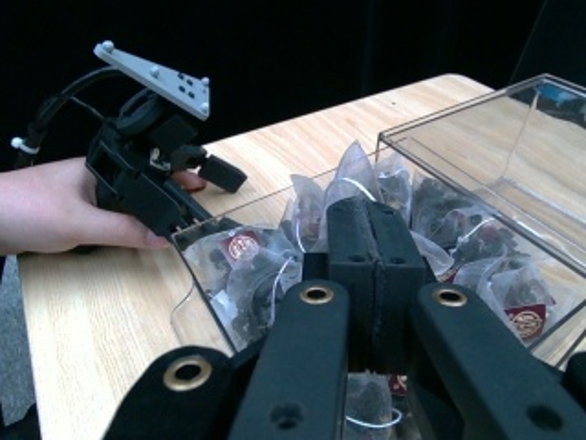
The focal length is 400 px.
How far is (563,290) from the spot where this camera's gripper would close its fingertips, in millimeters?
133

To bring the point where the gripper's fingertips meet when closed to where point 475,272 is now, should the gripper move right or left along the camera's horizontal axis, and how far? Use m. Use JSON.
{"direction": "right", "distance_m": 0.062}

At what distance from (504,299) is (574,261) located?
0.04 m

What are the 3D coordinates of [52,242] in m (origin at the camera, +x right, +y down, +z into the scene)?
(-0.163, 0.016, 0.284)

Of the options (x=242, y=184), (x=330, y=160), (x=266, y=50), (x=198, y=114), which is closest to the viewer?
(x=198, y=114)

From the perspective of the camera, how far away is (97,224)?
28.3 cm

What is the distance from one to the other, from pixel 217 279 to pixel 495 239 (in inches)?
5.62

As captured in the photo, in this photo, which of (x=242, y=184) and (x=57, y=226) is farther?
(x=242, y=184)

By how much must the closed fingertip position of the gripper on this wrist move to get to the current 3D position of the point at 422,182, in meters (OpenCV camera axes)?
(0.057, -0.028, 0.116)

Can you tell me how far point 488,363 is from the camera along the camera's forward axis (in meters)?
0.06

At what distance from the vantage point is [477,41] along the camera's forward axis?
1.39 metres

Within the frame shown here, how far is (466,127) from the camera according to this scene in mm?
295

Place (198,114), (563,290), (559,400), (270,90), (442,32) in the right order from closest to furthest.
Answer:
(559,400)
(563,290)
(198,114)
(270,90)
(442,32)

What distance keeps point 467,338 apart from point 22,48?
103.0 centimetres

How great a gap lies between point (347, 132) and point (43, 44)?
0.73 metres

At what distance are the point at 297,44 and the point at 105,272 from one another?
983 mm

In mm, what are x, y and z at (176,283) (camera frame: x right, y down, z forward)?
(-87, 48, 310)

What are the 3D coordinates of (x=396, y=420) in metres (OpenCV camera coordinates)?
(0.039, 0.075, 0.146)

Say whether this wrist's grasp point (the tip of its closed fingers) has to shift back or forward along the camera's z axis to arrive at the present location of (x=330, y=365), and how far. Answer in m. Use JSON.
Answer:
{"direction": "back", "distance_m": 0.055}

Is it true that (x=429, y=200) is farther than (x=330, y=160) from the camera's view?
No

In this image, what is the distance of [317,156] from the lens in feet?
1.43

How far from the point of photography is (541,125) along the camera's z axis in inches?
13.26

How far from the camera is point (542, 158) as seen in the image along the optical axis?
35.2 cm

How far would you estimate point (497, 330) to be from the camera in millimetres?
61

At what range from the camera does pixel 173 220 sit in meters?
0.28

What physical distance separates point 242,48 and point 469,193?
0.98m

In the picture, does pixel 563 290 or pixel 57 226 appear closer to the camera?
pixel 563 290
